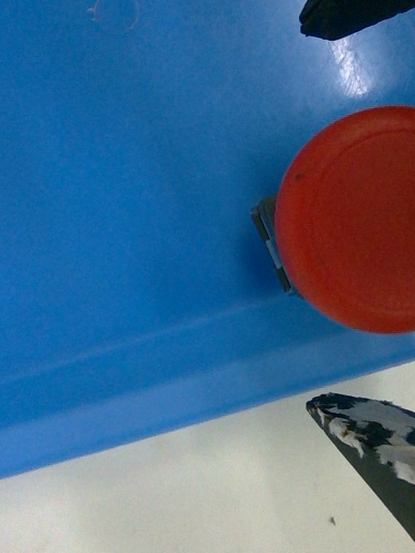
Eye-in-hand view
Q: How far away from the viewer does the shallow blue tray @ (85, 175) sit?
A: 6.2 in.
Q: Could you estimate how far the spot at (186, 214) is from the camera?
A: 6.0 in.
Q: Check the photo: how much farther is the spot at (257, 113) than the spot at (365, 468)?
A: 2.7 in.
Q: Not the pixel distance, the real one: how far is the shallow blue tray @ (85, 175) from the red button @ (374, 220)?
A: 4.5 in.
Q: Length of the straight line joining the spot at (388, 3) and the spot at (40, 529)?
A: 7.9 in.
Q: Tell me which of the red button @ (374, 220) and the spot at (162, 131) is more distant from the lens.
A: The spot at (162, 131).
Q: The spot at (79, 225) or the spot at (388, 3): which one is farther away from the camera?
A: The spot at (79, 225).
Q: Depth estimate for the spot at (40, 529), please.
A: 6.7 in.
